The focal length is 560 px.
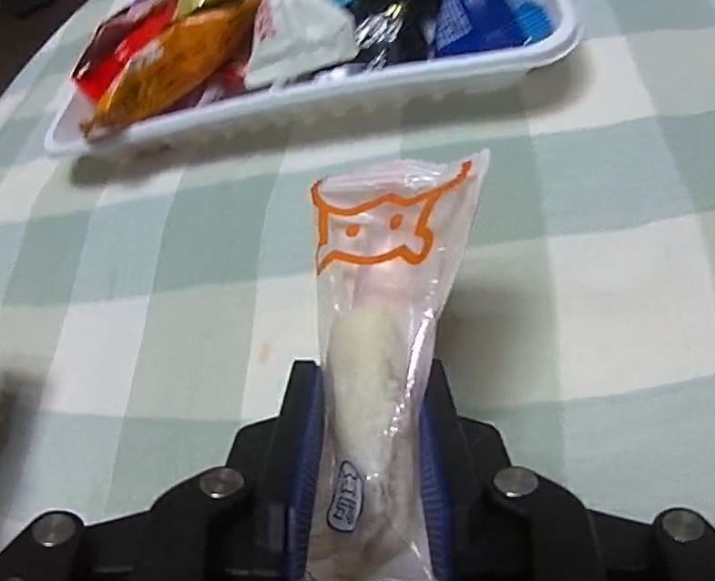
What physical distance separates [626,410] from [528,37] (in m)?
0.15

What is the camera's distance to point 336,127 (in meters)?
0.24

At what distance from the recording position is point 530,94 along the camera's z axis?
0.22m

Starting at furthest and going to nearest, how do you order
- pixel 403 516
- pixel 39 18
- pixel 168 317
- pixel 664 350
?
pixel 39 18 > pixel 168 317 > pixel 664 350 > pixel 403 516

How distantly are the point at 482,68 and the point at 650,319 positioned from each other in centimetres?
11.1

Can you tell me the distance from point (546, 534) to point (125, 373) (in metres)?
0.19

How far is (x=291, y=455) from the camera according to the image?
8.8 centimetres

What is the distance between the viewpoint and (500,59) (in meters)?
0.19

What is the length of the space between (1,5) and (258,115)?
3.01 meters

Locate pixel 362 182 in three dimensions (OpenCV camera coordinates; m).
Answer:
(0.001, -0.027, 0.140)

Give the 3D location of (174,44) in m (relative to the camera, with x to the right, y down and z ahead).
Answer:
(-0.091, -0.119, 0.245)

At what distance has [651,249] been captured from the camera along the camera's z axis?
16.6cm

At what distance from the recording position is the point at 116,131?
25.0 cm

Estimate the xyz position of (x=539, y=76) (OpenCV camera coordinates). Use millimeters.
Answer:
(79, -91, 219)

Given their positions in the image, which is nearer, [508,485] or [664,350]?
[508,485]

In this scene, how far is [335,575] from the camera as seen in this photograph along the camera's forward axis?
0.10 metres

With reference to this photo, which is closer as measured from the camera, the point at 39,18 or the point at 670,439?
the point at 670,439

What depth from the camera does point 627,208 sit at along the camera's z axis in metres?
0.18

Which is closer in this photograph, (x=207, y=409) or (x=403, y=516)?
(x=403, y=516)

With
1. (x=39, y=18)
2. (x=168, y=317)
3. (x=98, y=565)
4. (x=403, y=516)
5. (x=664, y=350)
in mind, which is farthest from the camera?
(x=39, y=18)

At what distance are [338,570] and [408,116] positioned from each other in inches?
7.26

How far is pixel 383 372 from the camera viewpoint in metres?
0.12

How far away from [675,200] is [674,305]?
41 mm
